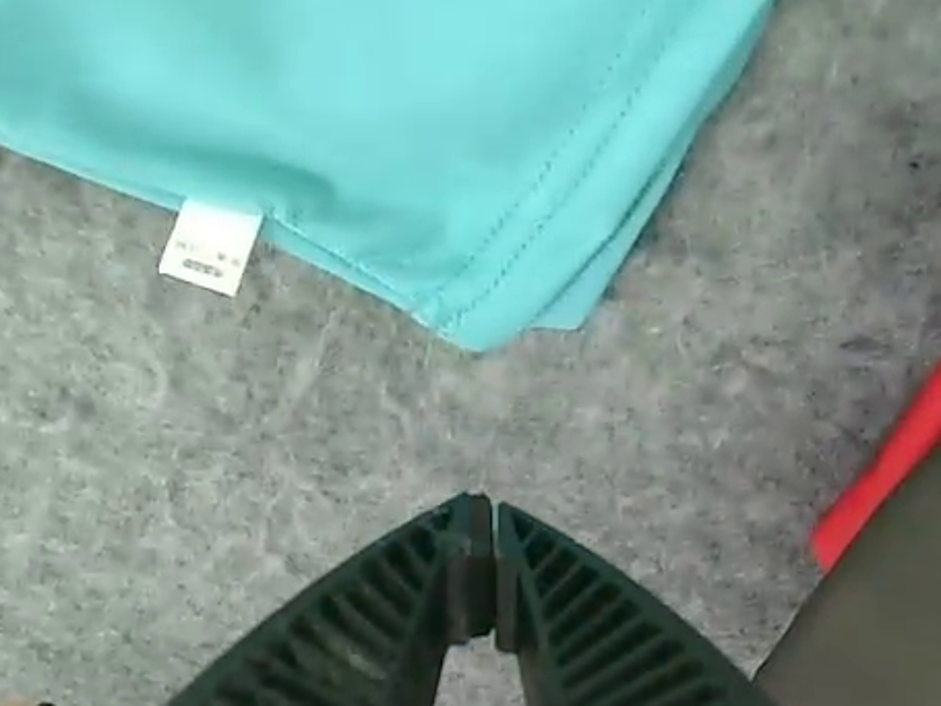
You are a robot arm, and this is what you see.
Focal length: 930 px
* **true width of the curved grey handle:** not in view
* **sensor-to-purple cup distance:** purple cup not found
* **width of the white label in scene:** 1.6cm
